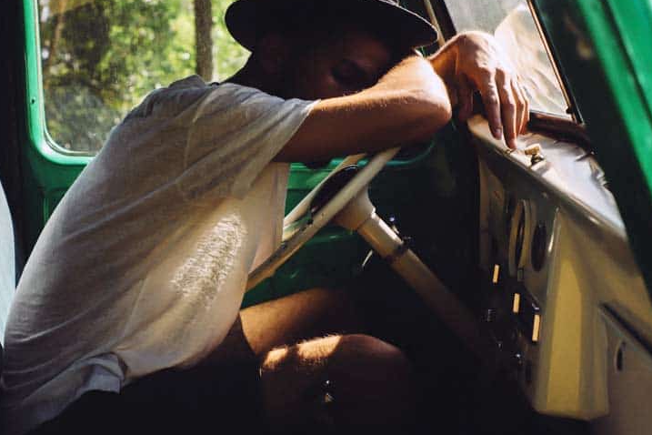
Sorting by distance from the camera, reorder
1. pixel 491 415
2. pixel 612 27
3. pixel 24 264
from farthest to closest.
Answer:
pixel 24 264 → pixel 491 415 → pixel 612 27

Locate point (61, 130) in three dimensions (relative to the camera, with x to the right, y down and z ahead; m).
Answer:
(-0.93, -0.30, 2.67)

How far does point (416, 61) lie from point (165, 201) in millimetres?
679

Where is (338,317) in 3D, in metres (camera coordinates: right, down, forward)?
(0.04, 0.31, 2.39)

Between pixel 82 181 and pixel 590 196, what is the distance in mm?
1143

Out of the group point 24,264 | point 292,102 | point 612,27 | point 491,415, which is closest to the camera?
point 612,27

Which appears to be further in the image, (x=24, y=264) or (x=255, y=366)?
(x=24, y=264)

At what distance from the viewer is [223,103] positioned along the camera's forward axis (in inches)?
61.8

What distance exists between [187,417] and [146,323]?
8.6 inches

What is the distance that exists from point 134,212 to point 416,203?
125 cm

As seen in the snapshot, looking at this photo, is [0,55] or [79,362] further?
[0,55]

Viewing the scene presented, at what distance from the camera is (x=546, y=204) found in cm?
150

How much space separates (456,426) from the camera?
2054 millimetres

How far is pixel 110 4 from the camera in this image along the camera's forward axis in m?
2.58

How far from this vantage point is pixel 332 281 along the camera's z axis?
8.70 ft

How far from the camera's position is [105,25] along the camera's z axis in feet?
8.52

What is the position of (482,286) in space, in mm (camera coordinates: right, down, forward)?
(471, 207, 2305)

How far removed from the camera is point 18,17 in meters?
2.58

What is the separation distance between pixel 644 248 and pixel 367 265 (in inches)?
73.9

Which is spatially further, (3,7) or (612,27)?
(3,7)

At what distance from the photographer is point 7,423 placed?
1625 mm

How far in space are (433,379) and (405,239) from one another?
58 centimetres

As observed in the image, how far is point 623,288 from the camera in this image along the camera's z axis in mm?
1106
